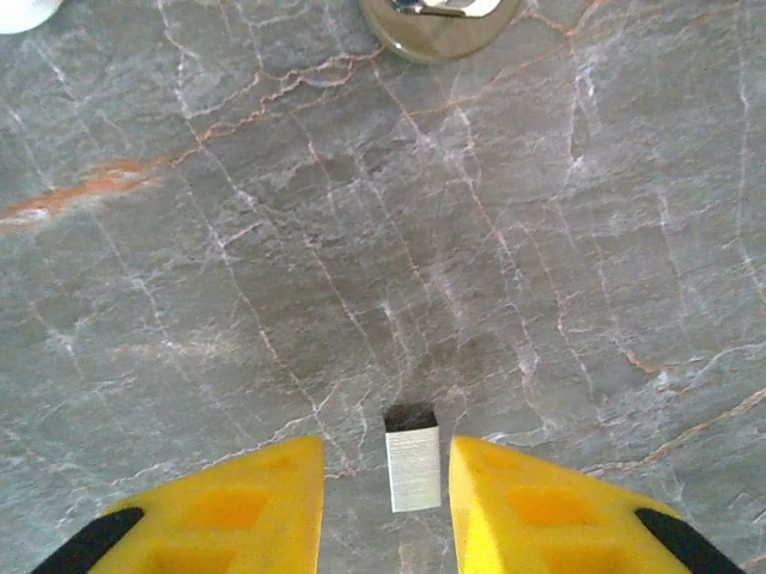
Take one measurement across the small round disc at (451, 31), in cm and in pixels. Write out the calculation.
Physical span ≈ 2.1 cm
Opposite edges: (374, 31), (502, 31)
Apparent span = 502 − 374 = 128 px
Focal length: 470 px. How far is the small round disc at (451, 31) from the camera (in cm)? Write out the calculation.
Distance = focal length × physical span ÷ apparent span = 470 × 2.1 ÷ 128 = 7.7 cm
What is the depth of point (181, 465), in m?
0.111
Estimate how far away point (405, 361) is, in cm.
10.6
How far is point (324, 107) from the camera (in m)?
0.084
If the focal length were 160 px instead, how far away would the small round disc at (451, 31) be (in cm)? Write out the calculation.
Distance = focal length × physical span ÷ apparent span = 160 × 2.1 ÷ 128 = 2.6 cm
